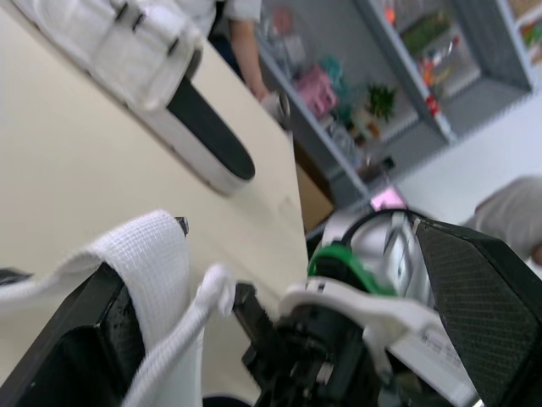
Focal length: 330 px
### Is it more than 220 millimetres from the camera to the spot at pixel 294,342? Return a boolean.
false

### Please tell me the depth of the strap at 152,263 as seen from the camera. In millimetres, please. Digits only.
74

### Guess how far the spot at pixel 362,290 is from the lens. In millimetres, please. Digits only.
169

